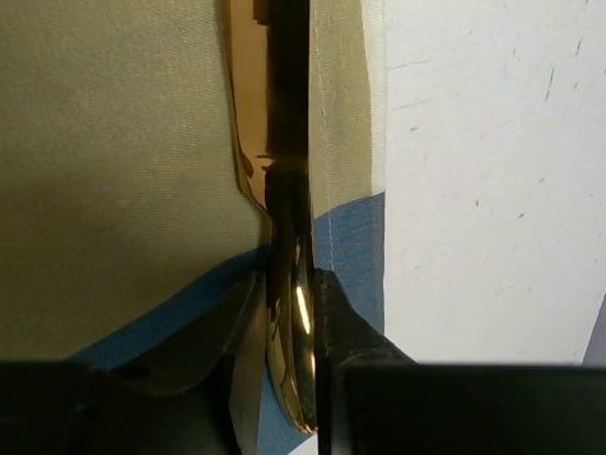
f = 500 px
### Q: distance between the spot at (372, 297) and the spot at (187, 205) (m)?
Approximately 0.090 m.

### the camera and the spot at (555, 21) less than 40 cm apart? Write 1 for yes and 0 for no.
1

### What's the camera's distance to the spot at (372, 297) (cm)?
Approximately 18.8 cm.

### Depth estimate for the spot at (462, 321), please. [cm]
Its depth is about 26.5 cm.

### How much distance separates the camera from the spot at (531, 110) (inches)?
About 8.8 in.

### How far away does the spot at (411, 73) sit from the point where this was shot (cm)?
Approximately 16.1 cm.

